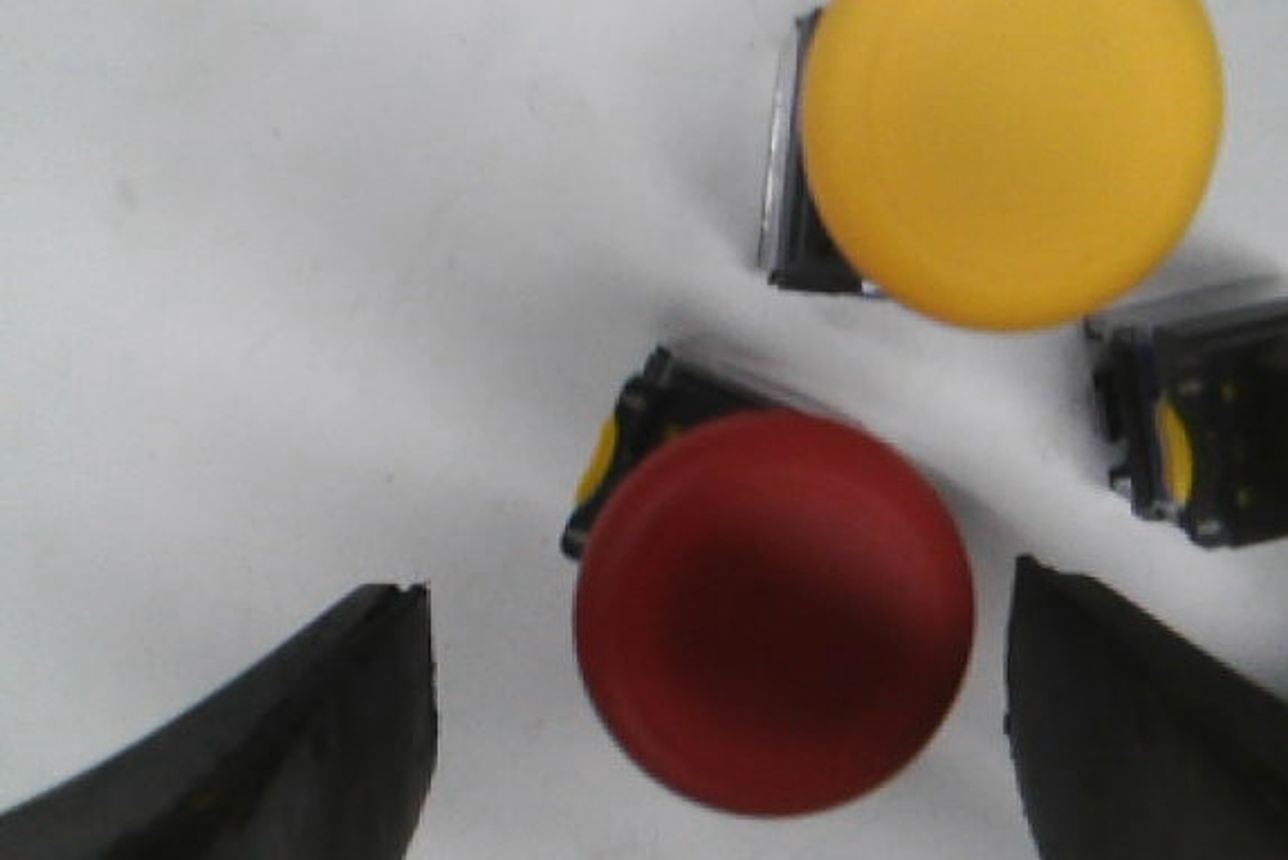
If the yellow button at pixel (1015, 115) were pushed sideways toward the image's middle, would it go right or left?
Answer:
Left.
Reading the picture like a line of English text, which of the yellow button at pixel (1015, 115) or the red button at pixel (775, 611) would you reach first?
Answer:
The red button.
